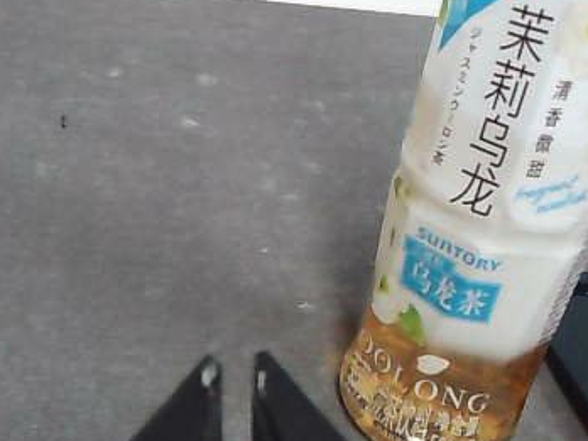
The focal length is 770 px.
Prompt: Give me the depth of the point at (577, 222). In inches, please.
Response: 8.3in

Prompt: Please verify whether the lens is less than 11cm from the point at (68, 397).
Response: No

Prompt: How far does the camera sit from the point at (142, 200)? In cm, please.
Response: 39.2cm

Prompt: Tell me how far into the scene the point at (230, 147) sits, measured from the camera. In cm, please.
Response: 45.9cm

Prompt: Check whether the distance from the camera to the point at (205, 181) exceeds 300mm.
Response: Yes

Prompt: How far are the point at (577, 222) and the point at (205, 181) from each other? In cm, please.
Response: 24.4cm

